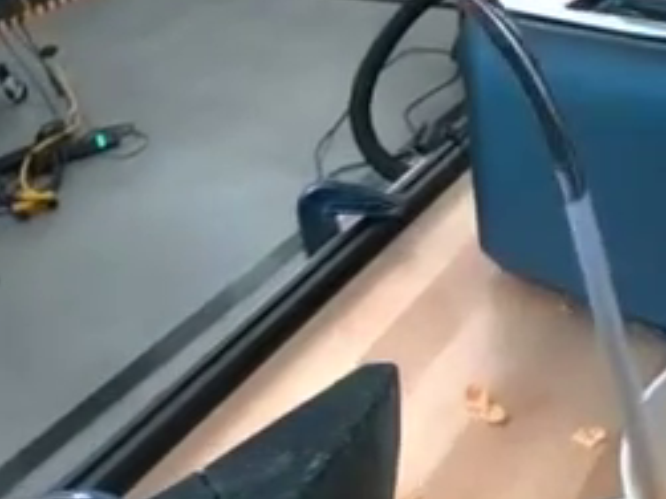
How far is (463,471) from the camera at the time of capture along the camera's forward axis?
0.42 m

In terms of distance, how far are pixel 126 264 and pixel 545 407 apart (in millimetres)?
2042

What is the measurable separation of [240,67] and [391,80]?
66.1 cm

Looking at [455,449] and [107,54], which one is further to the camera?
[107,54]

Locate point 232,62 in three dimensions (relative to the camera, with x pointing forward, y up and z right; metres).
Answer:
(3.459, 0.722, -0.367)

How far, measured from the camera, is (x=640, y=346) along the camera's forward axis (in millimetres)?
463

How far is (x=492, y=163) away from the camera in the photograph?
47.5cm

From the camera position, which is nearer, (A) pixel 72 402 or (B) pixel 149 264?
(A) pixel 72 402

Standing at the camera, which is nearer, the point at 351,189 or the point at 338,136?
the point at 351,189

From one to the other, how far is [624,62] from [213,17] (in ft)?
12.23

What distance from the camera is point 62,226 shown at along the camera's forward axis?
262.2 centimetres

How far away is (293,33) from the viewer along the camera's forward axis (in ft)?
11.87

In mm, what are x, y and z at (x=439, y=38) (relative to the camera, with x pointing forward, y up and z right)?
(3262, 804, 410)

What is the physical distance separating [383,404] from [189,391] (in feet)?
1.40

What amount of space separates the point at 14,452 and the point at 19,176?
1.25 meters

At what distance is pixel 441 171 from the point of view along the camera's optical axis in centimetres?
64.5

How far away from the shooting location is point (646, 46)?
38.3 centimetres

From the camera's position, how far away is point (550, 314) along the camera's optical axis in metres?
0.50

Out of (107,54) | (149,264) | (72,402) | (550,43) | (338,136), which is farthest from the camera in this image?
(107,54)

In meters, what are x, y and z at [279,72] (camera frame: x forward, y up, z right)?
(3.299, 0.656, -0.180)

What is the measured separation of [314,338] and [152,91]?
2.96 meters

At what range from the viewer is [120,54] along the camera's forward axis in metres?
3.75

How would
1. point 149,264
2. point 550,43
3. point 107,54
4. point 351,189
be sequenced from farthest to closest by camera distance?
point 107,54 > point 149,264 > point 351,189 > point 550,43
